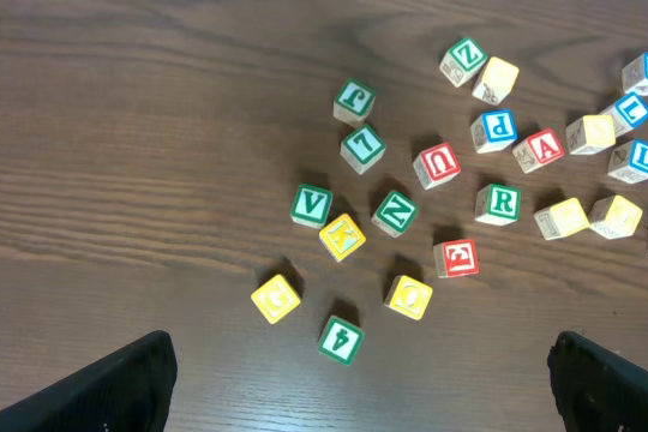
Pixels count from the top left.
In the photo, the yellow block at <409, 295> is found to the right of the gripper.
Measured along the approach axis, the fingertips are short of the yellow block at <409, 295> by 197 mm.
